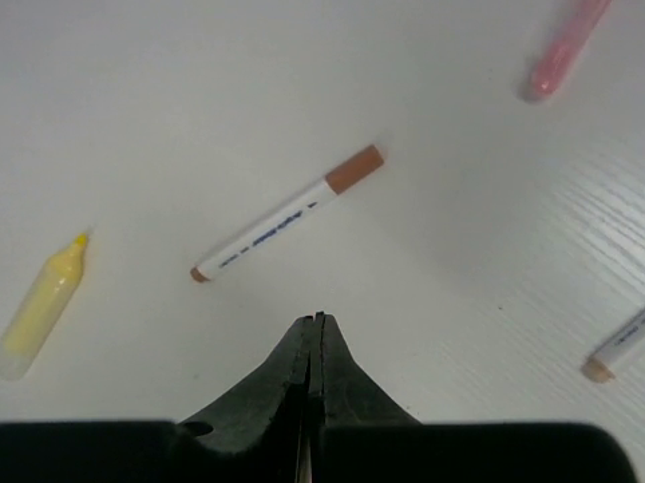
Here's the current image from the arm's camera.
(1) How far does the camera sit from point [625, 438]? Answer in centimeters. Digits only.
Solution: 23.2
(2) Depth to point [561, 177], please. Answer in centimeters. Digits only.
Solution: 24.8
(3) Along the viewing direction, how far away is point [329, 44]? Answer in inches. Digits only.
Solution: 11.3
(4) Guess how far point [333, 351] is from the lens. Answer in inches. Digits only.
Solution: 4.4
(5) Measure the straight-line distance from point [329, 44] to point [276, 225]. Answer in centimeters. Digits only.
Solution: 10.1
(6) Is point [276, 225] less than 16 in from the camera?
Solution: Yes.
